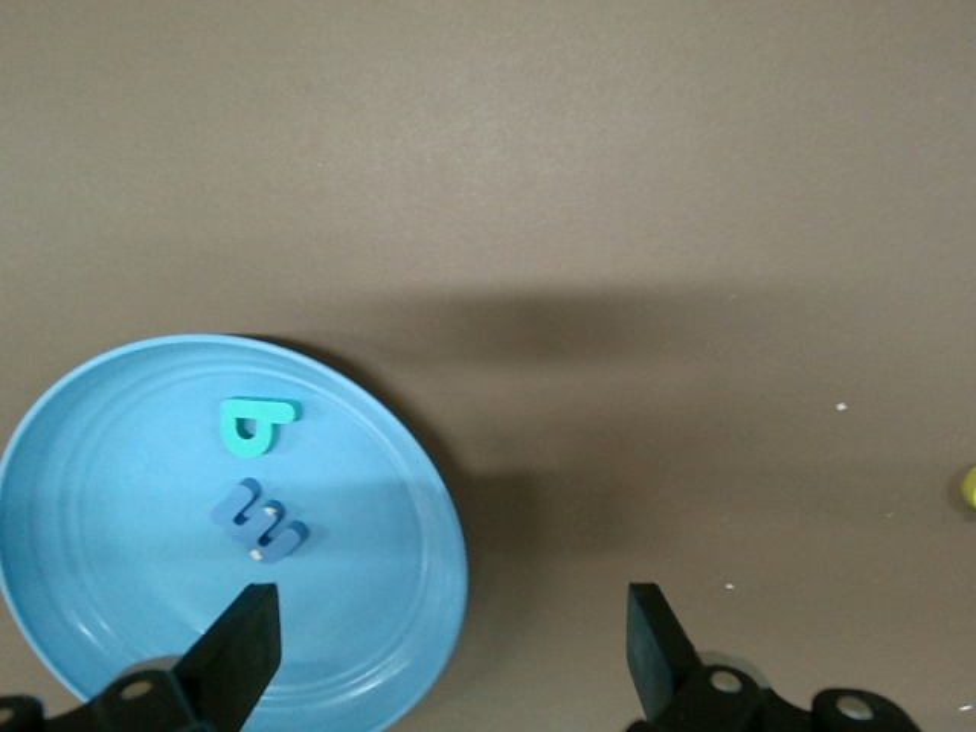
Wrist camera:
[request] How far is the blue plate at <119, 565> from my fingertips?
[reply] 18.6 centimetres.
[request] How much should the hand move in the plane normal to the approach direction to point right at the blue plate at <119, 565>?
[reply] Left by 15.7 centimetres, then down by 3.2 centimetres.
